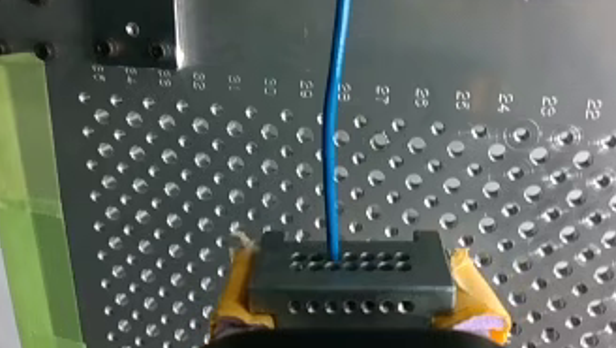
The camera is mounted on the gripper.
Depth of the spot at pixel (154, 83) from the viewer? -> 0.316 metres
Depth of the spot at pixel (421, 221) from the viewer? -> 0.300 metres
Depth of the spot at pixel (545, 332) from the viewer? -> 0.302 metres
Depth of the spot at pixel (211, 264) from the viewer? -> 0.343 metres
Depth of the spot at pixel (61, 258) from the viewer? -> 0.371 metres
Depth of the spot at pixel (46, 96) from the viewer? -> 0.336 metres
